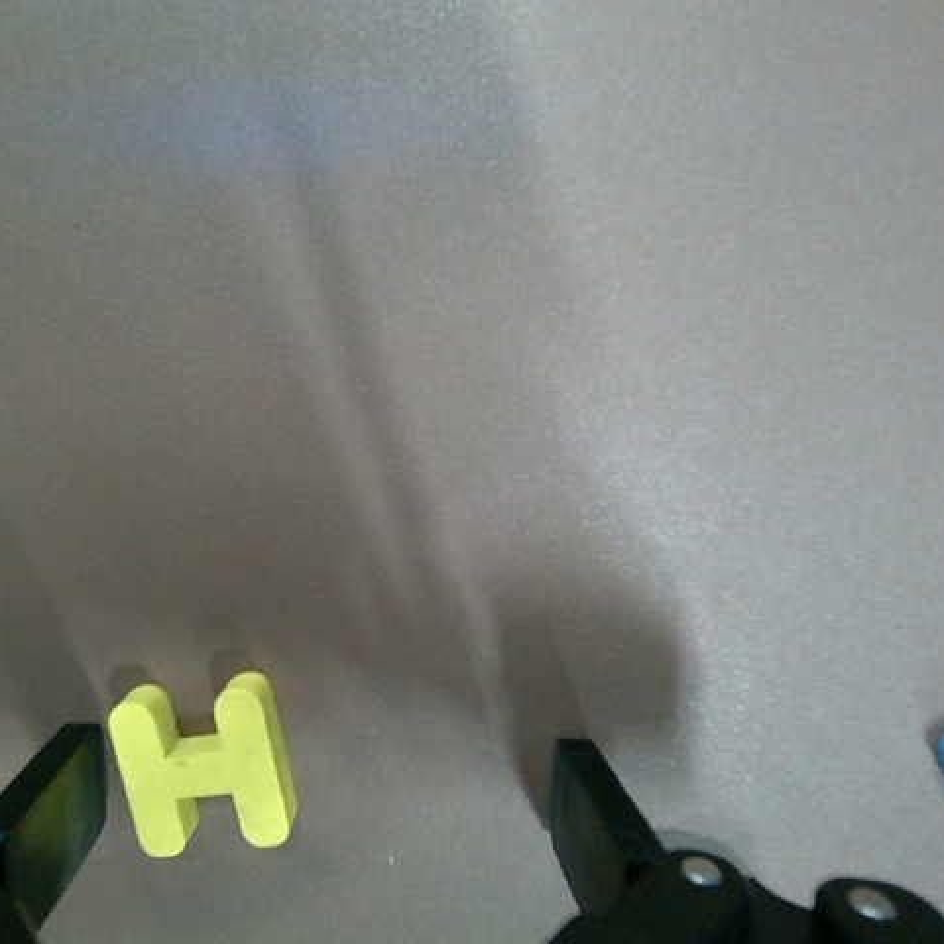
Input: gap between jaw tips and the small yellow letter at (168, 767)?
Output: 39 millimeters
